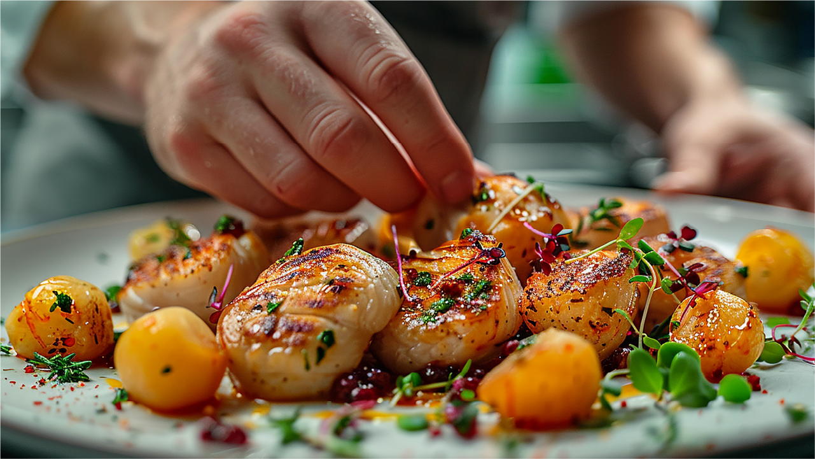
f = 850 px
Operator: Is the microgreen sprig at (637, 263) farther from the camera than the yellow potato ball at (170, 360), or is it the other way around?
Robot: the microgreen sprig
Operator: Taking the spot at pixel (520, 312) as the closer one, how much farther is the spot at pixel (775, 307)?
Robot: 5.1 cm
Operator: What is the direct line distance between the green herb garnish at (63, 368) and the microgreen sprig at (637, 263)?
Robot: 16.0 cm
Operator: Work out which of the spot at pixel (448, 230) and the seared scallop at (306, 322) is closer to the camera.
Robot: the seared scallop at (306, 322)
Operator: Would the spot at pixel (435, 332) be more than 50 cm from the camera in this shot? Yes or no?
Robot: no
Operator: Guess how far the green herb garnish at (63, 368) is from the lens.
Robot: 22.8 cm
